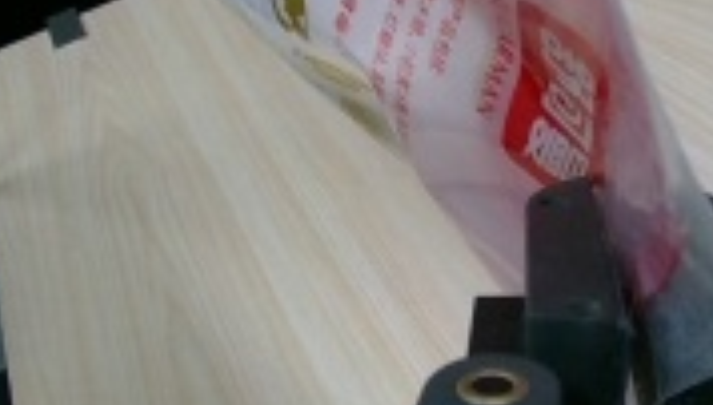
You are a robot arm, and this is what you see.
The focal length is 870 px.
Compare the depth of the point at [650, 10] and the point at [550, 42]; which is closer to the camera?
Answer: the point at [550, 42]
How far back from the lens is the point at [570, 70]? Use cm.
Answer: roughly 10.3 cm
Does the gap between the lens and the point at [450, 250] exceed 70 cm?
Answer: no
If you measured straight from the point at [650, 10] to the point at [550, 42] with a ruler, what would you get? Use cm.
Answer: roughly 35.9 cm
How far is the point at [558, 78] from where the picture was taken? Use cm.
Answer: roughly 10.8 cm
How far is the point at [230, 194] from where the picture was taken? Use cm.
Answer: roughly 43.0 cm
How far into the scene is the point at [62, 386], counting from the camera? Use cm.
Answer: roughly 37.3 cm
